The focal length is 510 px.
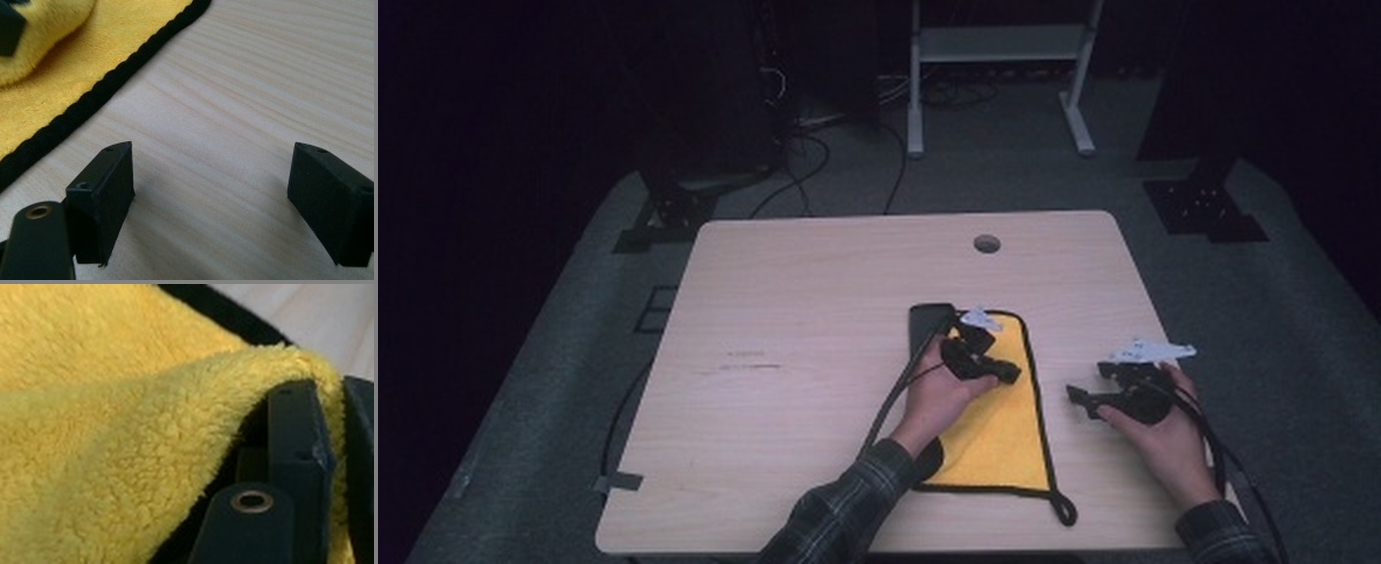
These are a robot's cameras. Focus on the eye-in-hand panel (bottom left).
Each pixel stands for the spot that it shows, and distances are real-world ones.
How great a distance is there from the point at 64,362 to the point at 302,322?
7.3 cm

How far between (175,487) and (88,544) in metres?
0.02

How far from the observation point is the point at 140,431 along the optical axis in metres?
0.10

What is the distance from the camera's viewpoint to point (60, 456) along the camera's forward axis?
10.5 cm

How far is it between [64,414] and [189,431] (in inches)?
1.07

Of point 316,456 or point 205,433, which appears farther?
point 205,433

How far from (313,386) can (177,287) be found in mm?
67

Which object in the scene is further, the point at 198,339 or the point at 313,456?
the point at 198,339

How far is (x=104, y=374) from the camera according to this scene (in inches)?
5.38

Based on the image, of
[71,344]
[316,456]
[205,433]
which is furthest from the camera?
[71,344]

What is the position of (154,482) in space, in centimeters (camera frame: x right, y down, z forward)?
(-0.5, 1.0, 9.4)

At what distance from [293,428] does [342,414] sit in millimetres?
25

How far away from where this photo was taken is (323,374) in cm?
11.1

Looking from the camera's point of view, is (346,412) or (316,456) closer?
(316,456)

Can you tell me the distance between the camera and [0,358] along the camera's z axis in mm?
136

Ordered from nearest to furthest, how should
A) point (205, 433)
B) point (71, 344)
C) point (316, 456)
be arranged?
1. point (316, 456)
2. point (205, 433)
3. point (71, 344)

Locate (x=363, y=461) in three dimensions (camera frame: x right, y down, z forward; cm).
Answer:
(2.9, 0.6, 8.0)

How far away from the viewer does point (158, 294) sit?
15.2 cm

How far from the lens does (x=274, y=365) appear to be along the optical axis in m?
0.10

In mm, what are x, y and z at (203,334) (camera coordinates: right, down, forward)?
(5, -26, 147)

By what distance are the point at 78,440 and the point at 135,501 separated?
2.1 cm

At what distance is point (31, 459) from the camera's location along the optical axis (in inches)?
4.10

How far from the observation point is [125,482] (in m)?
0.10
